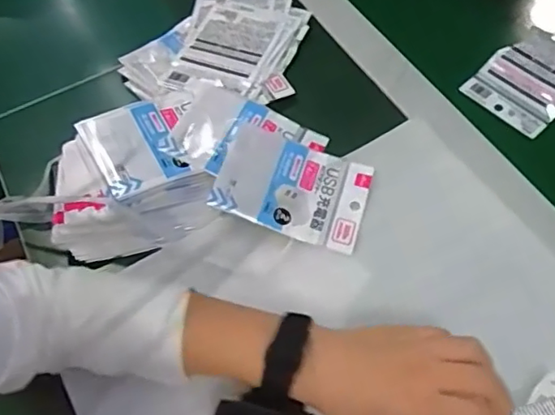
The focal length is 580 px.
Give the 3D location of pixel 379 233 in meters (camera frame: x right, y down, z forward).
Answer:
(0.093, 0.023, 0.526)

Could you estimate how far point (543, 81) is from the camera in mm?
611

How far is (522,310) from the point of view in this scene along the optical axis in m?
0.475

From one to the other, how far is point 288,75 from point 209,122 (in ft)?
0.451

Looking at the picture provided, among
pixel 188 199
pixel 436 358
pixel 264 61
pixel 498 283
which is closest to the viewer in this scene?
pixel 436 358

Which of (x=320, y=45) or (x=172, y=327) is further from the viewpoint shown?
(x=320, y=45)

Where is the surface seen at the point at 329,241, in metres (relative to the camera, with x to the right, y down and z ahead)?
(0.048, 0.031, 0.525)

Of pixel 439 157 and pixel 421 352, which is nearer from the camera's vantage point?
pixel 421 352

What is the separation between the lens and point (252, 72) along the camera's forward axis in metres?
0.627

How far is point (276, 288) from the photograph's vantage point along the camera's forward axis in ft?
1.665

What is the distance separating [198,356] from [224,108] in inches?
10.24

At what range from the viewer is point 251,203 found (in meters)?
0.527

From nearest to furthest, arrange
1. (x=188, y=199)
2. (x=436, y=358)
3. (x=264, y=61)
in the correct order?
(x=436, y=358) < (x=188, y=199) < (x=264, y=61)

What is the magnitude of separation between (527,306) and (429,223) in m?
0.107

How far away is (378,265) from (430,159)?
0.121 m

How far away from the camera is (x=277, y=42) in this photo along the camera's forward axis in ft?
2.148

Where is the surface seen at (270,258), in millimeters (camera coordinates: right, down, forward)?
(-6, 45, 519)

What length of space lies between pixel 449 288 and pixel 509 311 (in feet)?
0.165

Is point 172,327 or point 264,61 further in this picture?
point 264,61

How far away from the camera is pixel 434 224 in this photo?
0.523m

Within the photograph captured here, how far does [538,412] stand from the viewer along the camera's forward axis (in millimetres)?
414

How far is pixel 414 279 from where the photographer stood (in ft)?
1.640

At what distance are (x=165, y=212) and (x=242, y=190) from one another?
2.97 inches
